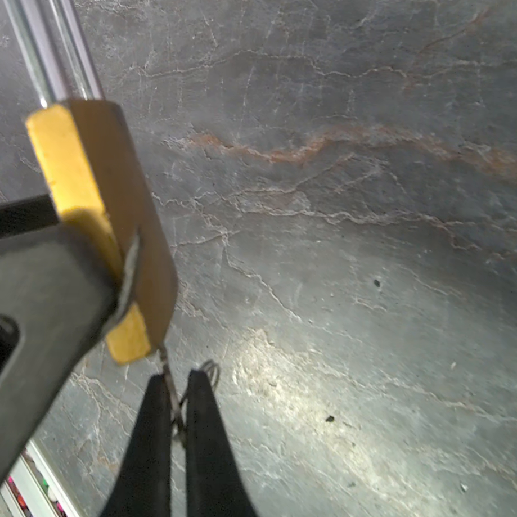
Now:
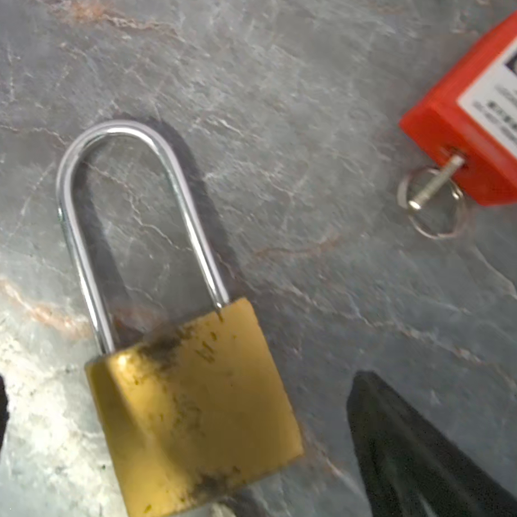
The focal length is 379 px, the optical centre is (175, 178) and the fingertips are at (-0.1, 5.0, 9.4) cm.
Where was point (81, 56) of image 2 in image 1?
out of view
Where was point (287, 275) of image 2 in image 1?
[451, 55]
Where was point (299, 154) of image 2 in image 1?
out of view
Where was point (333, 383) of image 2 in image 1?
out of view
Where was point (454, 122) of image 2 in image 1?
out of view
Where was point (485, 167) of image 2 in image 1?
out of view
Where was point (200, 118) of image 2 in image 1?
out of view
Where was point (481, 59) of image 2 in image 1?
out of view
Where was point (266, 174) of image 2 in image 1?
out of view
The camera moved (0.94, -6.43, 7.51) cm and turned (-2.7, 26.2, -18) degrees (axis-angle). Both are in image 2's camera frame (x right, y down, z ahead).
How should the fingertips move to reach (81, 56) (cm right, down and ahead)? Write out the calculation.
Match in image 1: out of view, so can't triangulate
Estimated depth: about 15.0 cm
Right of the camera: about -3.7 cm
Down from the camera: about -4.5 cm
Offset = (right, down, depth) - fingertips = (-3.7, -4.5, 15.0) - (-0.1, 5.0, 9.4) = (-3.6, -9.5, 5.6) cm
Between the fingers? no
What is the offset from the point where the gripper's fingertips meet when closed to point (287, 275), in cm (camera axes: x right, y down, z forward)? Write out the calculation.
Match in image 1: (451, 55)
Lens distortion: small, but non-square pixels can throw off triangulation
Estimated depth: about 13.2 cm
Right of the camera: about 3.9 cm
Down from the camera: about 3.2 cm
Offset = (right, down, depth) - fingertips = (3.9, 3.2, 13.2) - (-0.1, 5.0, 9.4) = (4.0, -1.8, 3.8) cm
Between the fingers? no
